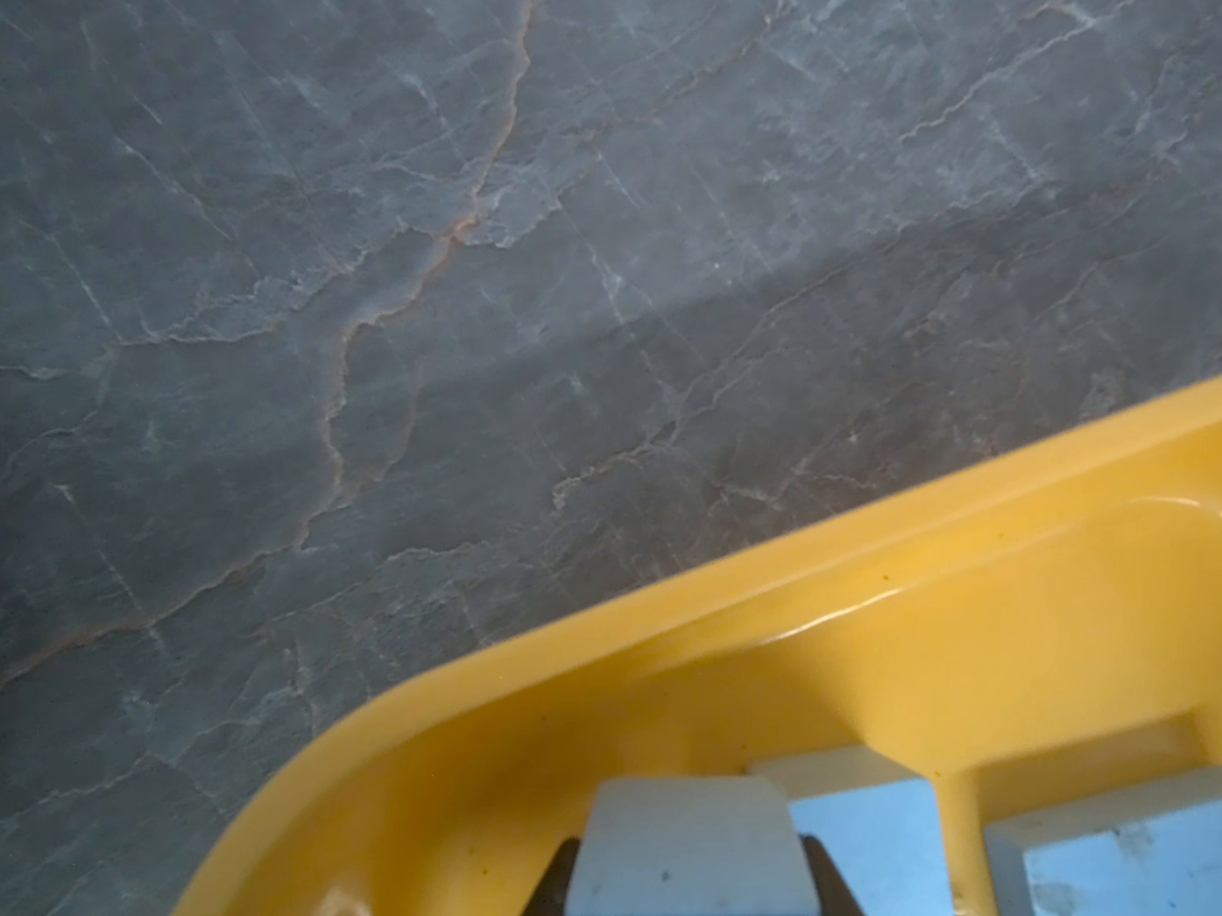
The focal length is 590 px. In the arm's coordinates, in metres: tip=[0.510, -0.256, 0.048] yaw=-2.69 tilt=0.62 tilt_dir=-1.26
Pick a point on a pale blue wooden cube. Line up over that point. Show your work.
Pale blue wooden cube: at (688, 898)
Spot straight below the gripper: (688, 851)
Gap right in the picture: about -0.003 m
Gap up in the picture: about 0.004 m
Picture right, in the arm's axes = (cos(yaw), sin(yaw)) = (cos(-2.69), sin(-2.69)) = (-0.900, -0.436)
Picture up, in the arm's axes = (-sin(yaw), cos(yaw)) = (0.436, -0.900)
Move = gap right * picture right + gap up * picture up = -0.003 * (-0.900, -0.436) + 0.004 * (0.436, -0.900) = (0.004, -0.002) m
New position = tip + move = (0.510, -0.256) + (0.004, -0.002) = (0.514, -0.258) m
Length of the move = sqrt(0.004^2 + (-0.002)^2) = 0.004 m
Already lined up (within 0.02 m)? 0.004 < 0.02, so yes
